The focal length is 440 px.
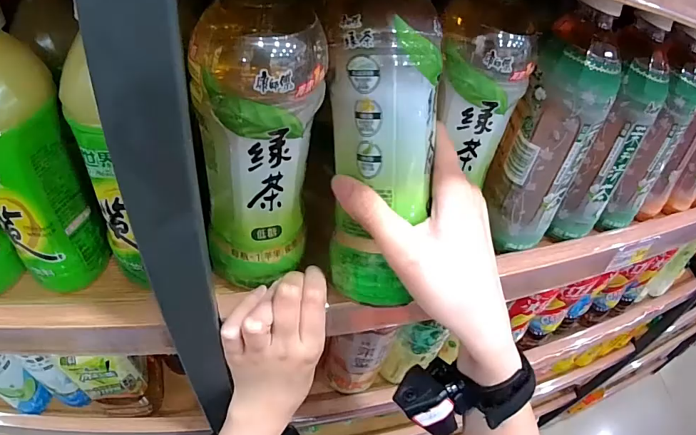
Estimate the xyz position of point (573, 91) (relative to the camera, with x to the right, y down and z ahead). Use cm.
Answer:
(13.8, -7.2, 23.2)

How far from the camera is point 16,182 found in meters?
0.182

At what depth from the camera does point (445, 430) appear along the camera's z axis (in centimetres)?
29.3

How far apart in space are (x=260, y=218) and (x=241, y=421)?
6.28 inches

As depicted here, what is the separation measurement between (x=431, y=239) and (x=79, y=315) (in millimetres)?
217

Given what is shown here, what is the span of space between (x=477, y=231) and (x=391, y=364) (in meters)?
0.288

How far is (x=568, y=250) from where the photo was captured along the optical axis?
1.120 ft

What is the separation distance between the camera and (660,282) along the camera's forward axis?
0.608m

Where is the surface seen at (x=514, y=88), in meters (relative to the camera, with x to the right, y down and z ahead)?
(0.100, -0.074, 0.239)

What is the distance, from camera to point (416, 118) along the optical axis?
8.75 inches

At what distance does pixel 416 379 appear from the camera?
0.270 m

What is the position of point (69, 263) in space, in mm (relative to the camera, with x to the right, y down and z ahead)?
(-181, 33, 246)

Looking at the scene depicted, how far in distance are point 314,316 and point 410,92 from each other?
140 millimetres

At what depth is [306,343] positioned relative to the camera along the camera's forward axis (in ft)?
0.870

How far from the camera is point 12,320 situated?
0.720 ft

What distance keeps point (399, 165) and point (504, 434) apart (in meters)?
0.212

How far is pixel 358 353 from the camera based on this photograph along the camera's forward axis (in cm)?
41.0
